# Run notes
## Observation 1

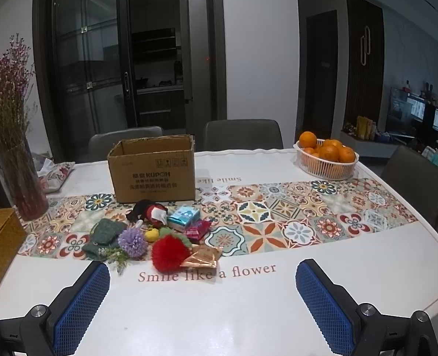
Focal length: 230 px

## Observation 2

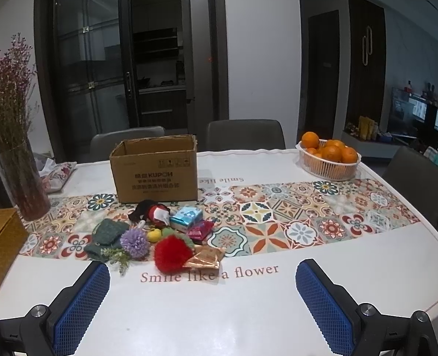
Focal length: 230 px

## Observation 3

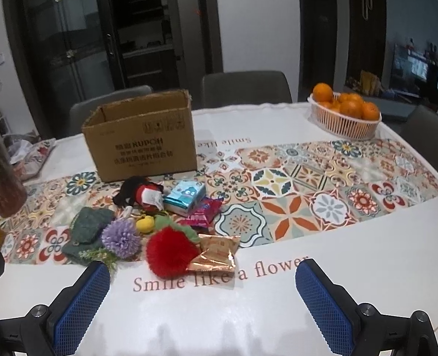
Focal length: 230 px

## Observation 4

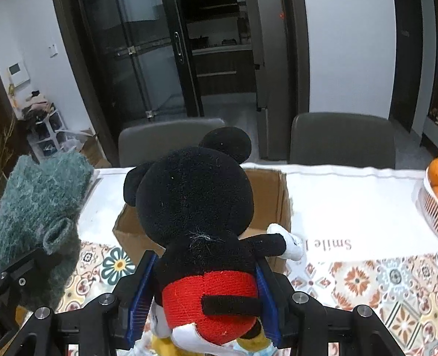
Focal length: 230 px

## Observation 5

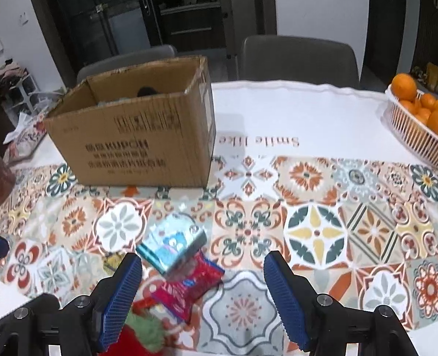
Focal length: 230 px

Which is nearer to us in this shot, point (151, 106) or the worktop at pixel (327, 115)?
point (151, 106)
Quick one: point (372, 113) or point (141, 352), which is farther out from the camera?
point (372, 113)
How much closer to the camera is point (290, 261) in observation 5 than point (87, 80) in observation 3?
3.8ft
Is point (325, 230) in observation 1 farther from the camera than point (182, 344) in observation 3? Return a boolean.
true
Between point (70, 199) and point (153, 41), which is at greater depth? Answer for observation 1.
point (153, 41)
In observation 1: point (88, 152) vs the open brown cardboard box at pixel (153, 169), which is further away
point (88, 152)
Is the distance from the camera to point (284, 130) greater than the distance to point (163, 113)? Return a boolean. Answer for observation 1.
false
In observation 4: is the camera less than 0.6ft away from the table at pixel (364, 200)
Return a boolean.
false
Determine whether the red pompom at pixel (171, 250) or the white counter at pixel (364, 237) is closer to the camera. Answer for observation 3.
the red pompom
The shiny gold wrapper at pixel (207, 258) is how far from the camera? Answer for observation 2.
1.3ft
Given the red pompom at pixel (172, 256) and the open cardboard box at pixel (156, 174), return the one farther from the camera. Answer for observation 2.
the open cardboard box
